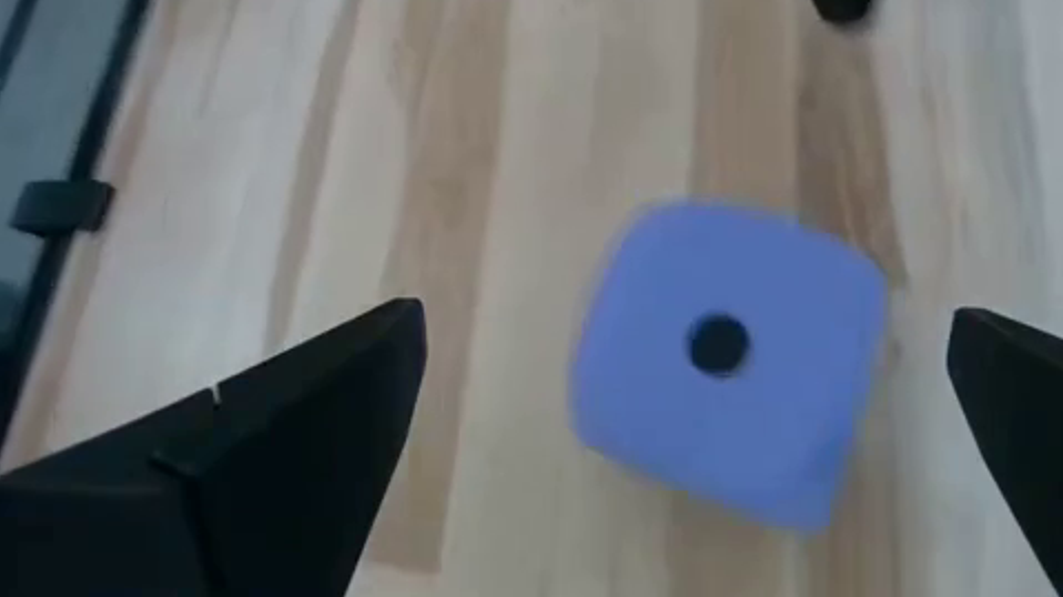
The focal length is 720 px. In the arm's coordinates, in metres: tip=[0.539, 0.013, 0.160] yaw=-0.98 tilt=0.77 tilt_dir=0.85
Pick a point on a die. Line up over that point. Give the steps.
Die: at (731, 358)
Spot straight below the gripper: (740, 401)
Error right in the picture ≈ -0.002 m
Error up in the picture ≈ 0.011 m
Picture right, in the arm's axes = (cos(yaw), sin(yaw)) = (cos(-0.98), sin(-0.98)) = (0.557, -0.830)
Picture up, in the arm's axes = (-sin(yaw), cos(yaw)) = (0.830, 0.557)
Move = error right * picture right + error up * picture up = -0.002 * (0.557, -0.830) + 0.011 * (0.830, 0.557) = (0.008, 0.008) m
New position = tip + move = (0.539, 0.013) + (0.008, 0.008) = (0.547, 0.021) m
Length of the move = sqrt(0.008^2 + 0.008^2) = 0.011 m
Already lined up (within 0.02 m)? 0.011 < 0.02, so yes
